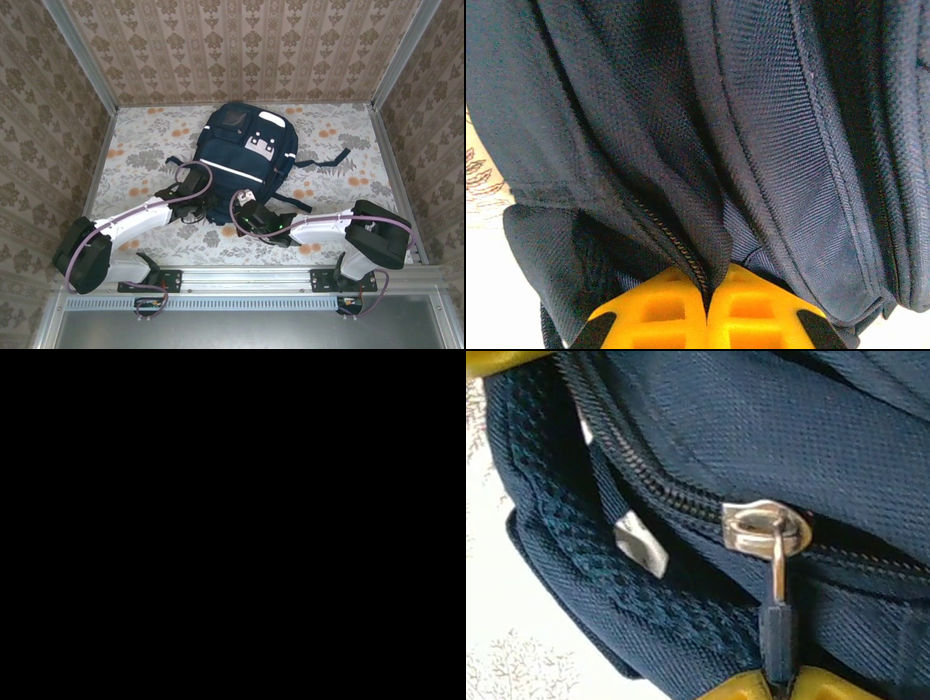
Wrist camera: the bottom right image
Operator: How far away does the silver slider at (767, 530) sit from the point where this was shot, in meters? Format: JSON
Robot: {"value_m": 0.090}
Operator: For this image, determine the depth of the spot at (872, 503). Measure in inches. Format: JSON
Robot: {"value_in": 3.1}
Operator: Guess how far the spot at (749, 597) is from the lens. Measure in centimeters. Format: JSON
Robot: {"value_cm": 11.1}
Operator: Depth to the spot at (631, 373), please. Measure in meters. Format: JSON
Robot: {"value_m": 0.106}
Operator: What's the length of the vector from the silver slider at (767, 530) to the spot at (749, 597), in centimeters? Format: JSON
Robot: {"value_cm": 2.5}
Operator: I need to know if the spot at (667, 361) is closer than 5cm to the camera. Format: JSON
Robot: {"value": false}
